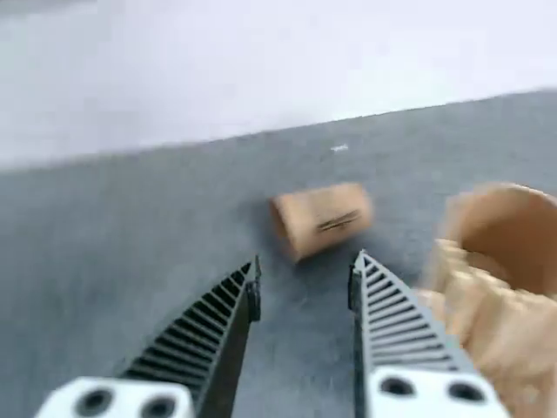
Operator: How far do you reckon the spot at (268, 392) is from the spot at (252, 353)? Use millimeters. Roughly is fine. Leave out the unit.
Robot: 36
Operator: how far the spot at (352, 191) from the spot at (89, 88)
Use millimeters. Roughly is fine. Leave out the unit.
Robot: 305
Operator: The spot at (541, 114) and the spot at (352, 191): which of them is farther from the lens?
Robot: spot at (541, 114)
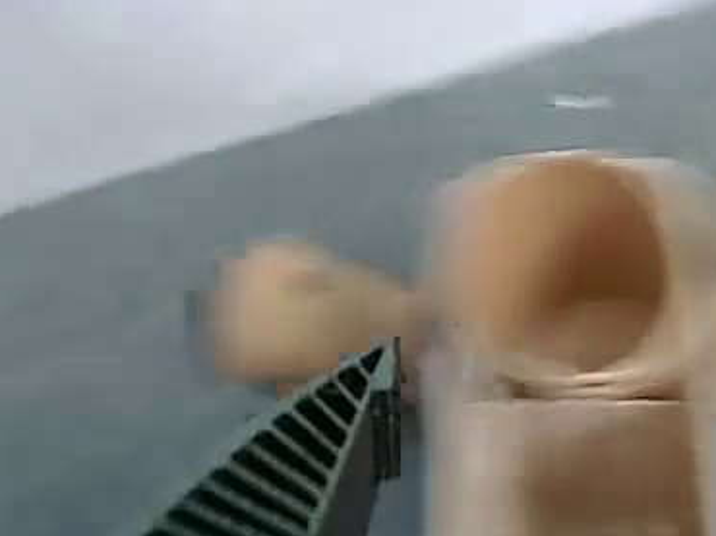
Operator: How far do you reckon the spot at (424, 302) is from the spot at (200, 235)? Use millimeters. Roughly is fine. Leave out the unit.
Robot: 154
Operator: how far the spot at (281, 343) from the spot at (109, 279)
Use millimeters. Roughly is fine. Leave out the unit.
Robot: 131
Operator: The spot at (109, 279) and the spot at (281, 343): which of them is farther from the lens?
Robot: spot at (109, 279)
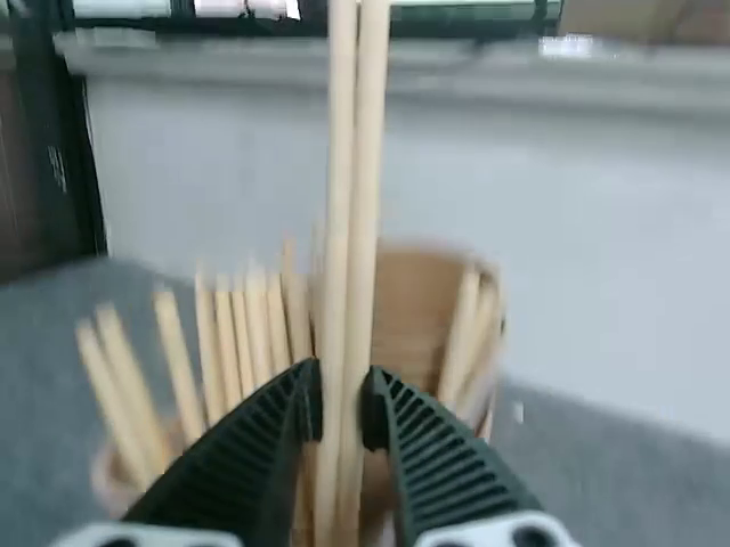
Operator: How far do you reckon the spot at (152, 519) is from the spot at (46, 341)? Use millimeters. Roughly is fine. Leave out the unit.
Robot: 452
Operator: how far the spot at (415, 181) from the spot at (139, 336)
Use millimeters. Roughly is fine. Leave out the unit.
Robot: 283
Operator: The spot at (39, 324) and the spot at (152, 519): which of them is farther from the lens?
Robot: spot at (39, 324)
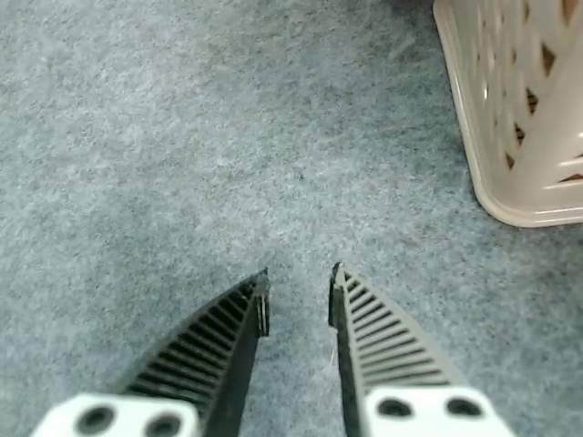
Operator: How far do you reckon the basket at pixel (510, 109) is from the spot at (87, 412)? Use millimeters. Roughly is fine. Leave out the unit.
Robot: 135
Operator: how far the spot at (538, 47) from the spot at (438, 293)
Use millimeters. Roughly is fine. Leave out the unit.
Robot: 88
Operator: The spot at (346, 184) and the basket at pixel (510, 109): which of them is farther from the lens?
Robot: spot at (346, 184)
